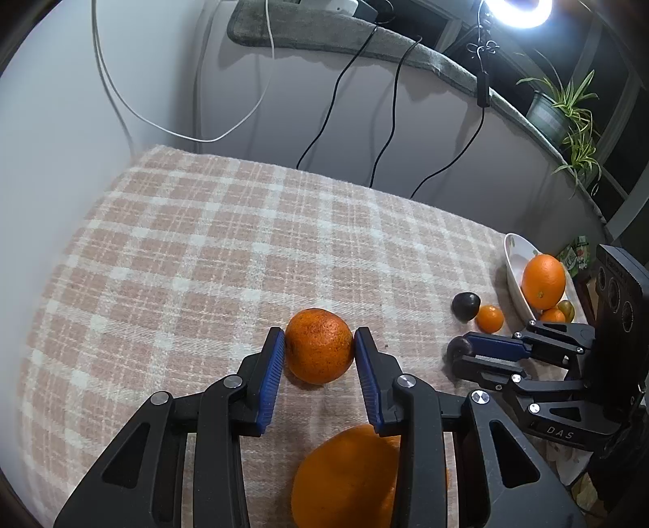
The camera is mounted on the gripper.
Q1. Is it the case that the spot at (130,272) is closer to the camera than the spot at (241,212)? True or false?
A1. true

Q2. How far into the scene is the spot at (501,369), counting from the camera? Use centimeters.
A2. 12.2 centimeters

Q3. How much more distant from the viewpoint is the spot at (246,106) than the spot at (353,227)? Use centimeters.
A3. 11.6 centimeters

